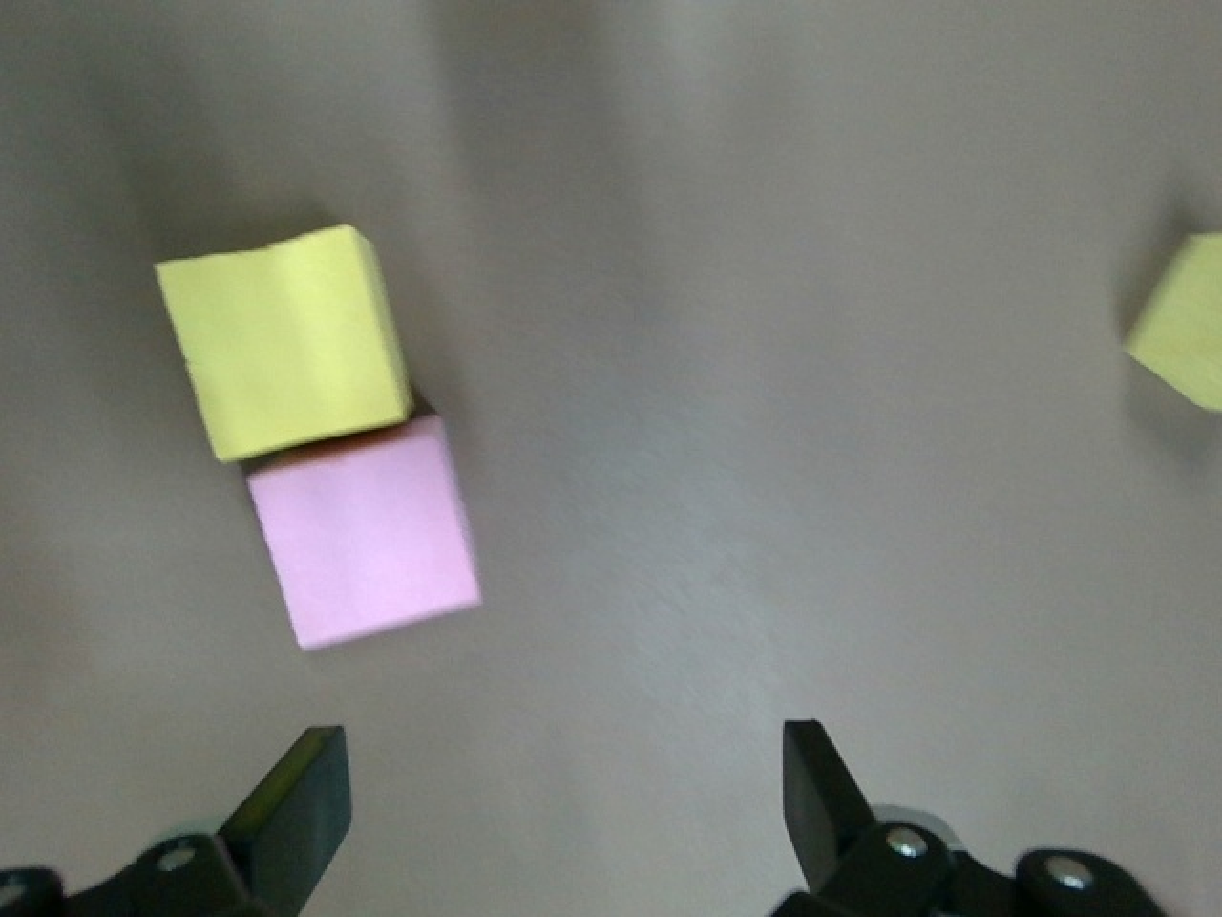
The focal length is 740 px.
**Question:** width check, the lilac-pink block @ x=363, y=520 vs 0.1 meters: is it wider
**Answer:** No

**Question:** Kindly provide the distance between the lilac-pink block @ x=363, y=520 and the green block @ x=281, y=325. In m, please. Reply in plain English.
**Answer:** 0.066 meters

